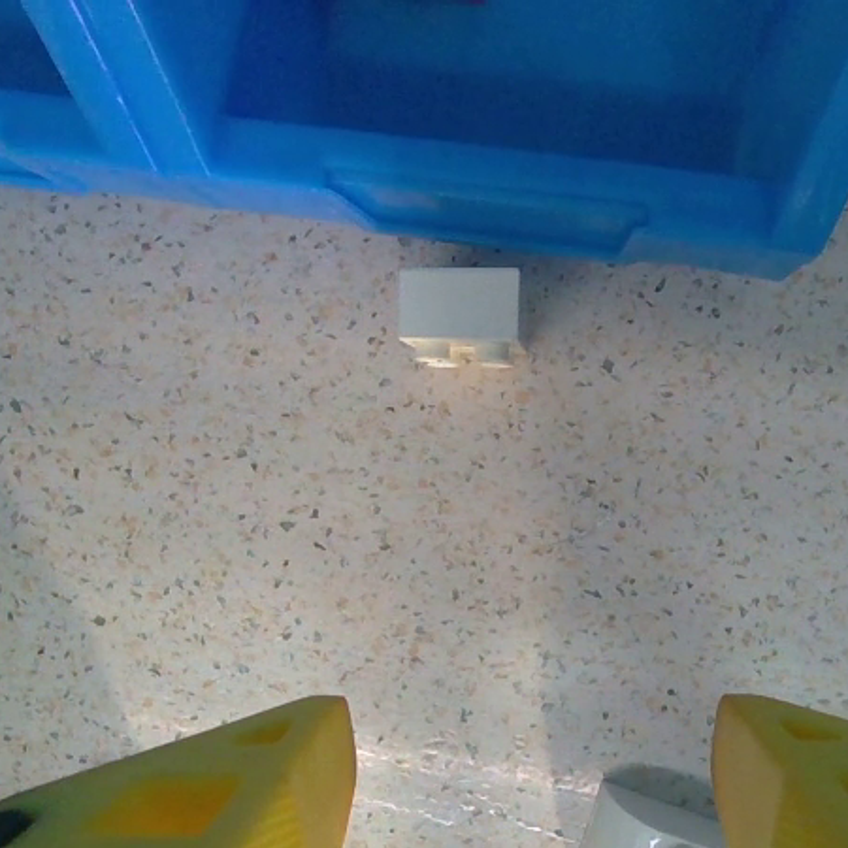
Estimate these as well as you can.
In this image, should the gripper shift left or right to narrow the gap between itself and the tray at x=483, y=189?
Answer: left
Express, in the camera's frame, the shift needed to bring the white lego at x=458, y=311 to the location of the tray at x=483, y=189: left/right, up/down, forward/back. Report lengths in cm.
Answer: 0.8 to the right, 2.3 up, 2.5 back
